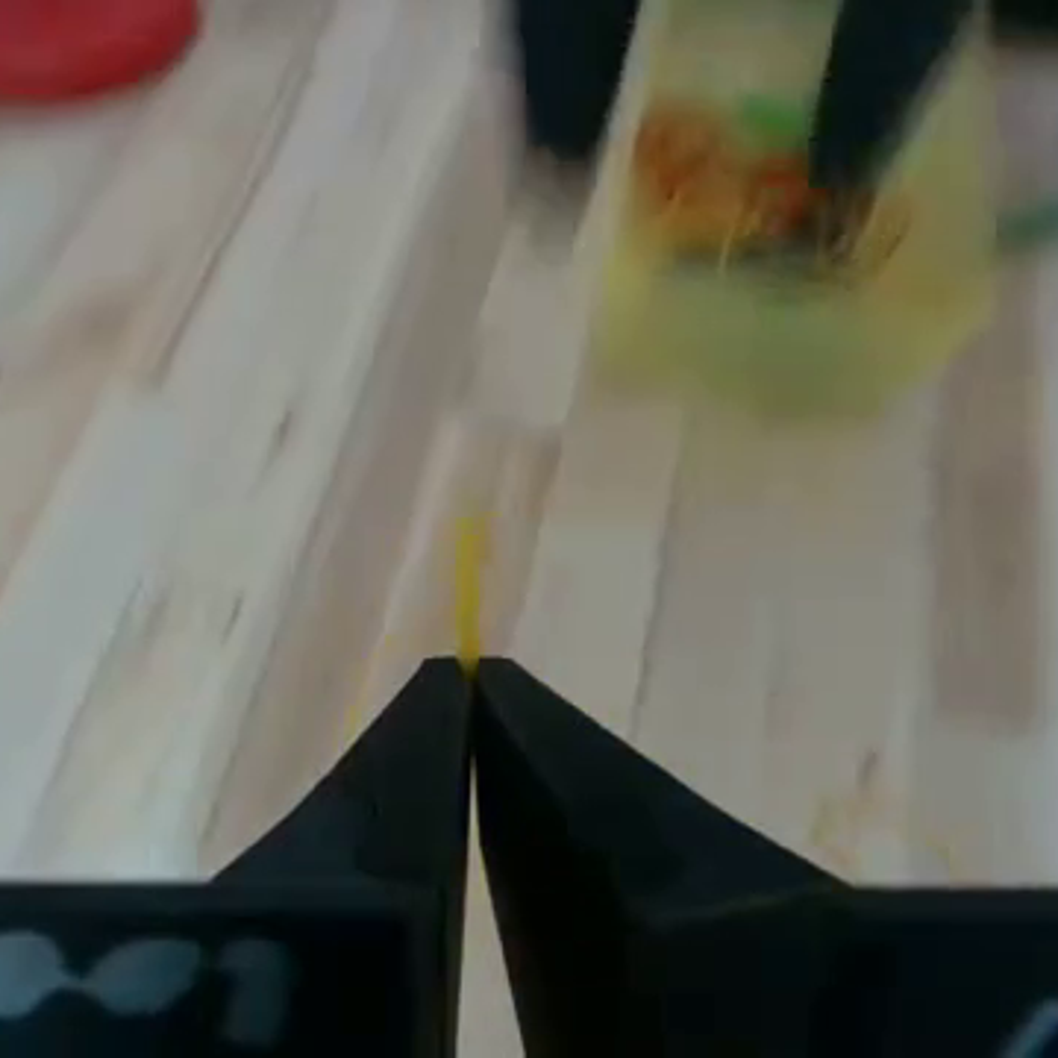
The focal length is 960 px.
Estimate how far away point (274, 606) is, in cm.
33.2
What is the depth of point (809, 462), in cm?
36.0
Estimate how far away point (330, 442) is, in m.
0.364
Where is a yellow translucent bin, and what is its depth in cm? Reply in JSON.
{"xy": [786, 310], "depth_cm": 31.6}
